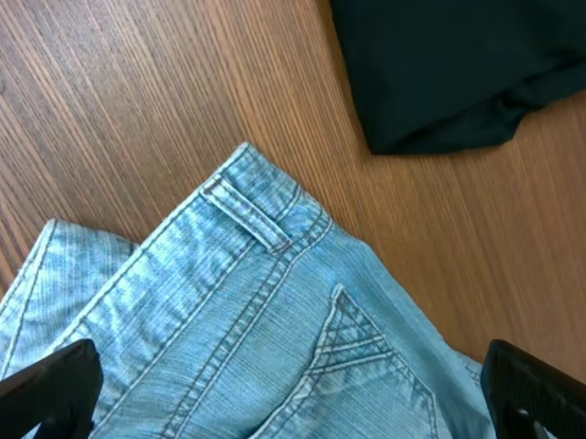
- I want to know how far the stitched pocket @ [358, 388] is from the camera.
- It's about 23.9 centimeters away.
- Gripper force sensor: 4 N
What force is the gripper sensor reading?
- The gripper force sensor reads 4 N.
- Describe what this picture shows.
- A light blue denim garment and a dark folded cloth lie on a brown wood-grain surface, with black gripper fingers at the lower corners.
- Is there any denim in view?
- Yes, there is denim in view.
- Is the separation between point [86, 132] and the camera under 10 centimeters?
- No.
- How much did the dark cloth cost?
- Can't tell from the photo.
